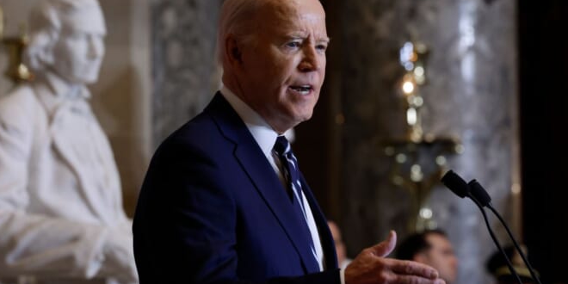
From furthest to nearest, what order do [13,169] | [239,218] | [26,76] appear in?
[26,76], [13,169], [239,218]

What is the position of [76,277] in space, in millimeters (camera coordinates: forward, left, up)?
(10548, 896, -584)

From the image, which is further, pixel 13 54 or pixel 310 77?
pixel 13 54

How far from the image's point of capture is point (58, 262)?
10.2 meters

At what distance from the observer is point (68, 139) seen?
1114cm

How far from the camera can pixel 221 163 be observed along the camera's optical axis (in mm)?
5582

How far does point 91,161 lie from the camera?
11.3 m

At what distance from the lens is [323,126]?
920 inches

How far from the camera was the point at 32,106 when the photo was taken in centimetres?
1097

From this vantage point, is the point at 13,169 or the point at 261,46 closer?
the point at 261,46

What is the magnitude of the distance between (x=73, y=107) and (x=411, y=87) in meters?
3.34

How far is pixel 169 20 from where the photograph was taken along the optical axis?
14.9 meters

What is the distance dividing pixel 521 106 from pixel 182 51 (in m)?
10.0

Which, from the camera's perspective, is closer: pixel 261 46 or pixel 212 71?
pixel 261 46

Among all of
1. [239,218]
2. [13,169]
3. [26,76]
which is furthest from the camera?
[26,76]

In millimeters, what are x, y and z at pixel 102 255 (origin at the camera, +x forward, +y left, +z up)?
(10219, 756, -473)

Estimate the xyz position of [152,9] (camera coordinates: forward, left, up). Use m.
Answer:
(14.90, 0.80, 0.80)

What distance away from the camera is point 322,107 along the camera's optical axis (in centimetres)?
2339

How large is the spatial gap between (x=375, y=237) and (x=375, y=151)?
553 mm

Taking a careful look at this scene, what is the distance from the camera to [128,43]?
1458 cm

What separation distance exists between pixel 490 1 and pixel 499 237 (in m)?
1.45

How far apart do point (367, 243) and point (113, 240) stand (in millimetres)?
5215

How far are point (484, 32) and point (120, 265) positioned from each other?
5.26 meters
